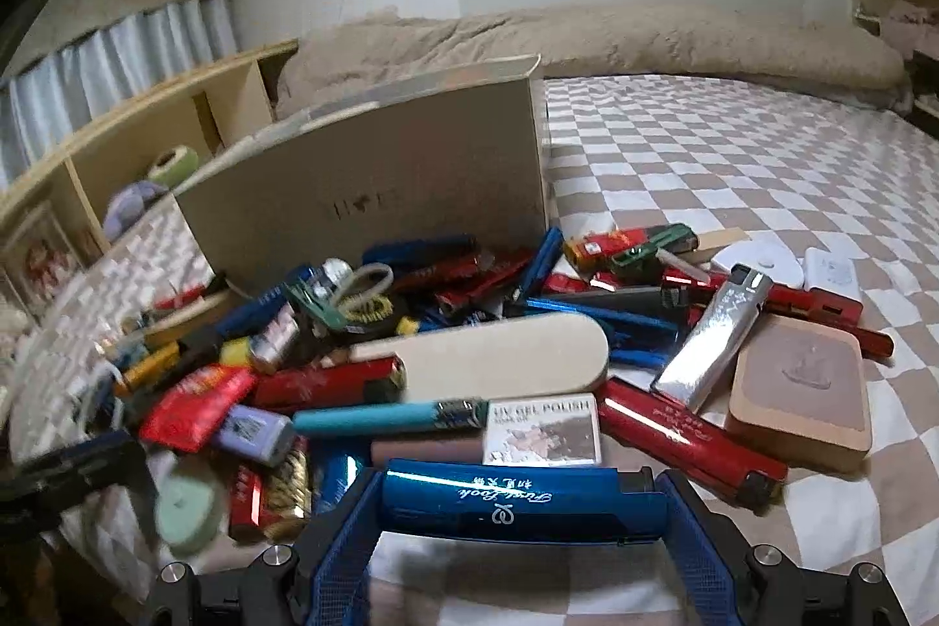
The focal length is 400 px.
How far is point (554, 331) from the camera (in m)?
0.157
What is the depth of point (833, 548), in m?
0.096
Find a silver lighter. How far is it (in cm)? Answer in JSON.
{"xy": [714, 337], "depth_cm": 15.4}
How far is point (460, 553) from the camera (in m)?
0.123
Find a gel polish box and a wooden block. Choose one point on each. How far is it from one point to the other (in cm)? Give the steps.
Gel polish box: pixel (545, 431), depth ≈ 13.3 cm
Wooden block: pixel (805, 402), depth ≈ 12.6 cm
Offset across the image ≈ 10.1 cm
Depth offset = 13.3 − 12.6 = 0.7 cm
Distance = √(offset across the image² + depth offset²) = √(10.1² + 0.7²) = 10.1 cm
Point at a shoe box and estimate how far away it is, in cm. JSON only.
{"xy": [390, 181], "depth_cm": 22.4}
